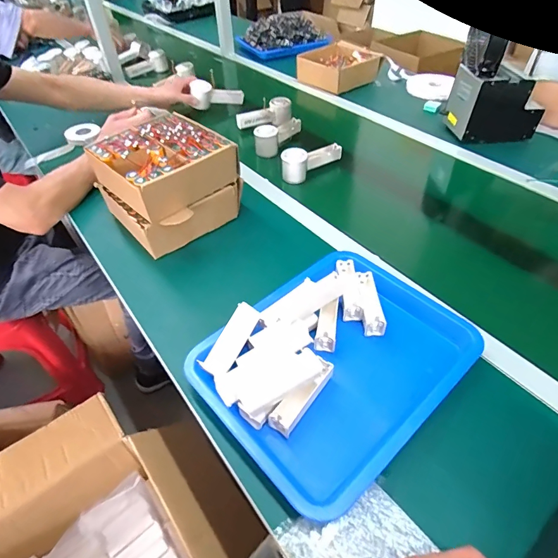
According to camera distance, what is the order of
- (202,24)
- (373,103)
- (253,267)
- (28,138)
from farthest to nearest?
1. (202,24)
2. (373,103)
3. (28,138)
4. (253,267)

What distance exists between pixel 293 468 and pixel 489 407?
24.4 cm

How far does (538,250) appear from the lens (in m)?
0.90

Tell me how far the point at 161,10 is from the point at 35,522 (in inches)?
94.96

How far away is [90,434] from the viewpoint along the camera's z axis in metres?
0.78

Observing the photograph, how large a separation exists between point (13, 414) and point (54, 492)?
422 mm

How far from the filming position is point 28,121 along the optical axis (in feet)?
3.54

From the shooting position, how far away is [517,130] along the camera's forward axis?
963 millimetres

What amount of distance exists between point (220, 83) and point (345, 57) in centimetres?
58.4

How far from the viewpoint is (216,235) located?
0.72 metres

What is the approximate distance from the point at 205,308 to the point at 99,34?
1159mm

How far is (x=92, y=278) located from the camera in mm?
962

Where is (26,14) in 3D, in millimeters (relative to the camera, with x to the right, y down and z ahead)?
(-911, -954, 1374)

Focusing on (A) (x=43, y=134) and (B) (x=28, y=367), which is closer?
(A) (x=43, y=134)

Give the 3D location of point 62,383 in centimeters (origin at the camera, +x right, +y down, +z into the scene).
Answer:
(-67.0, 32.4, 118.3)

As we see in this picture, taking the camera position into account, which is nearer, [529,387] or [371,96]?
[529,387]

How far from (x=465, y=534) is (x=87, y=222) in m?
0.79

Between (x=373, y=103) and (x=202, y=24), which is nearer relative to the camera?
(x=373, y=103)

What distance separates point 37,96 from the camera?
40.60 inches

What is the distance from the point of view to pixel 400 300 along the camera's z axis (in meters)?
0.57

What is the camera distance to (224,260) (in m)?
0.69

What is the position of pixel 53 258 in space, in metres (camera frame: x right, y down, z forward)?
(-0.557, -0.051, 0.943)

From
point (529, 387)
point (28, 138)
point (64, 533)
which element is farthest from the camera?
point (28, 138)
